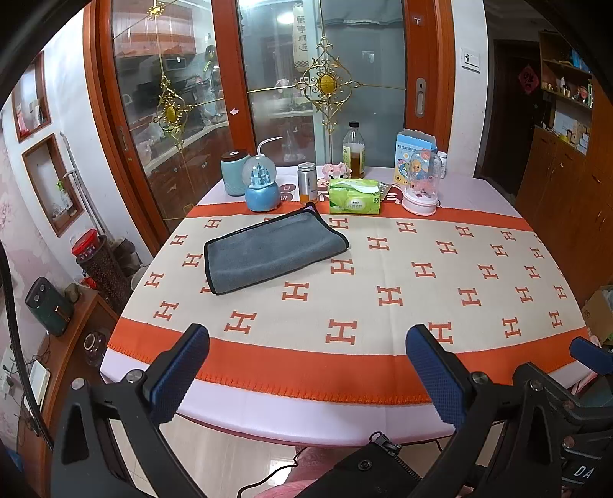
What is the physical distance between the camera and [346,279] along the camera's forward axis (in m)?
0.449

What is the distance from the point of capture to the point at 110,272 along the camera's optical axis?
108.6cm

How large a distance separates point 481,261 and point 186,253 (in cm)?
73.1

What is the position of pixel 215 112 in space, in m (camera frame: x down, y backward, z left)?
(-0.629, -0.811, 0.381)

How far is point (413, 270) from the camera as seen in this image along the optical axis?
0.452 meters

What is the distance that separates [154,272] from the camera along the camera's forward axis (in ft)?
1.657

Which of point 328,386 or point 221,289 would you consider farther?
point 221,289

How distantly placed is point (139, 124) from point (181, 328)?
1.115 m

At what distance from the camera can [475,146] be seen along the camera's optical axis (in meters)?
0.715

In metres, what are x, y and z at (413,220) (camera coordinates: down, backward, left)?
(-0.103, -0.575, -0.287)

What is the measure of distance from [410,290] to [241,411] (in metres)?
0.360

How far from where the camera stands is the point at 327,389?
30.0 centimetres

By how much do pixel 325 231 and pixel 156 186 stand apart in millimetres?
1119

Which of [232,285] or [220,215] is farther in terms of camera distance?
[220,215]

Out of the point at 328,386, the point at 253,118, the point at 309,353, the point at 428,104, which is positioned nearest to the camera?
the point at 328,386

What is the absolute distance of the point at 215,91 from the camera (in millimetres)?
745

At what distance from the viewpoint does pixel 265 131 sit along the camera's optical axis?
2.797 ft

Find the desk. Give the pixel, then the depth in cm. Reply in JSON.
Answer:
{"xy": [383, 276], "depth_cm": 44.8}
